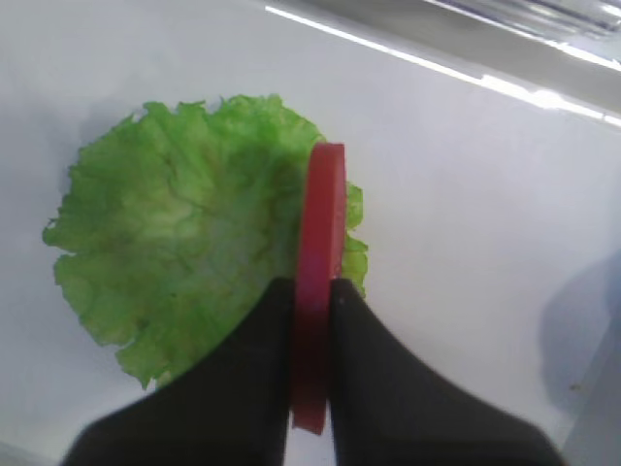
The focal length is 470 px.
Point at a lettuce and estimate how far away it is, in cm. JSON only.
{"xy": [176, 227], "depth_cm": 18.9}
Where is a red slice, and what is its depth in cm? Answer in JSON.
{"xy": [322, 243], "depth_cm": 10.6}
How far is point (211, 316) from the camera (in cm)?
19.1
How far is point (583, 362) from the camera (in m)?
0.21
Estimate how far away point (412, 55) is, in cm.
18.7
